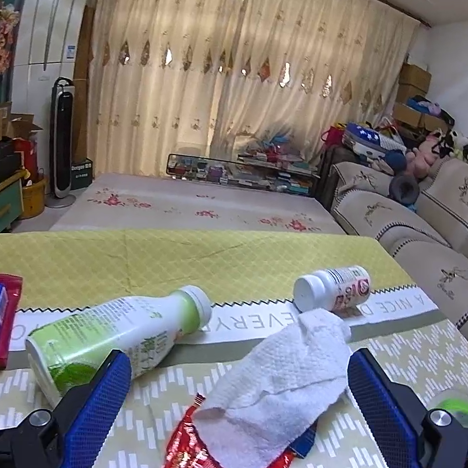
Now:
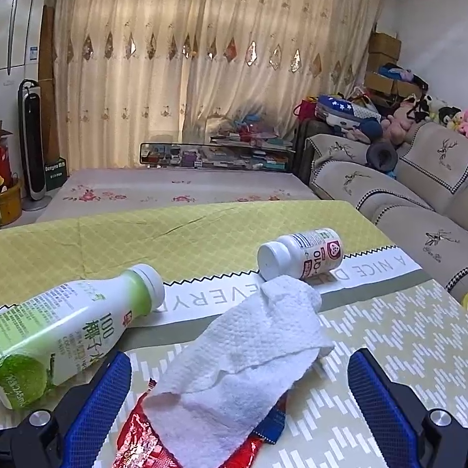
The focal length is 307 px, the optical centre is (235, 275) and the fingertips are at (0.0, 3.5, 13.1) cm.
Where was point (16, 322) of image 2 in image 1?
[77, 331]
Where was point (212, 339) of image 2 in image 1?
[255, 361]
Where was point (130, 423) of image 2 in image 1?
[179, 432]
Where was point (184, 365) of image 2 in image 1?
[231, 383]
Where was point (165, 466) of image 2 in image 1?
out of view
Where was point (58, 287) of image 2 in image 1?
[115, 301]
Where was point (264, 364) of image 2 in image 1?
[302, 388]
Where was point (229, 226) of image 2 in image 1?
[267, 254]
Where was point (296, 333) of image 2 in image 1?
[330, 362]
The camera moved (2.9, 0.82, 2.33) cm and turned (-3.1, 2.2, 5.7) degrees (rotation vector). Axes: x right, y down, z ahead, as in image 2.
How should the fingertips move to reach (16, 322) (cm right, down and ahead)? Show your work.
Same point in image 1: (77, 331)
Lens distortion: too large to triangulate
Estimated depth ≈ 15.2 cm
Right of the camera ≈ -13.4 cm
Down from the camera ≈ 2.9 cm
From the fingertips = (right, down, depth) - fingertips = (-13.4, 2.9, 15.2) - (0.0, 3.5, 13.1) = (-13.4, -0.6, 2.1) cm
Between the fingers? no
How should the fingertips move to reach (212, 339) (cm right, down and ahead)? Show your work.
Same point in image 1: (255, 361)
Lens distortion: small
With the camera's turn undone = (255, 361) rotated by (3.1, -2.2, -5.7) degrees = (251, 341)
Shift in x = 251 - 212 = 39 px
Pixels from centre = 251 - 235 = 16 px
Depth = (focal length × move right - pixels from centre × move ahead) / shift = (307 × 2.9 - 16 × 2.33) / 39 = (890.3 - 37.28) / 39 = 853.02 / 39 = 21.9 cm
Right of the camera = (x - centre x) × depth / focal length = (212 - 235) × 21.9 / 307 = -1.6 cm
Down from the camera = (y - centre y) × depth / focal length = (339 - 275) × 21.9 / 307 = 4.6 cm
From the fingertips = (right, down, depth) - fingertips = (-1.6, 4.6, 21.9) - (0.0, 3.5, 13.1) = (-1.6, 1.1, 8.8) cm
Between the fingers? no
